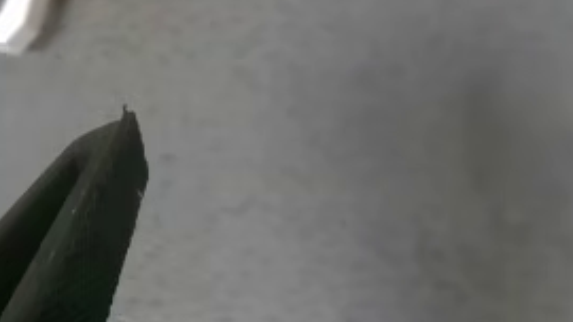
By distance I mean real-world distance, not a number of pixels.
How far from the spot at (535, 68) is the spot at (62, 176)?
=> Approx. 34.5 centimeters
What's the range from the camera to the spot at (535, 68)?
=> Approx. 39.5 centimeters
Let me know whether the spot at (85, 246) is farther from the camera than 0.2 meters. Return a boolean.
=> False
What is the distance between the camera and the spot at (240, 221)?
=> Approx. 39.0 centimeters
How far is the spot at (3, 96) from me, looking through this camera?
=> Approx. 42.2 centimeters
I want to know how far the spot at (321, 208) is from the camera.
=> Approx. 38.7 centimeters
